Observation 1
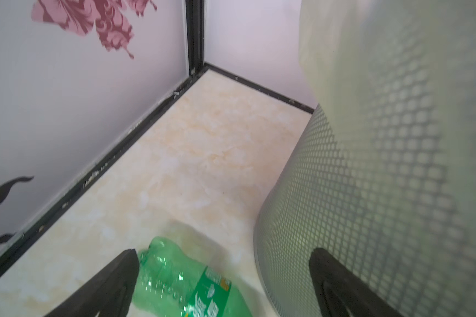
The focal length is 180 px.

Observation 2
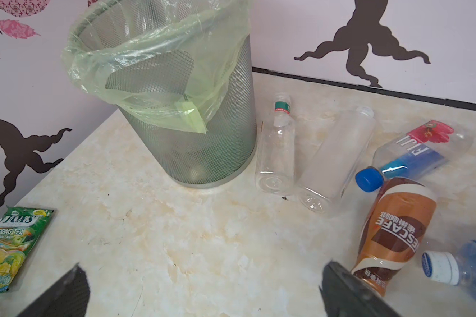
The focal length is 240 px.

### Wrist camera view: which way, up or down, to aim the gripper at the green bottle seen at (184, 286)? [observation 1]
Down

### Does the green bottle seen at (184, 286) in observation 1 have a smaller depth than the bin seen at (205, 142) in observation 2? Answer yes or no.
Yes

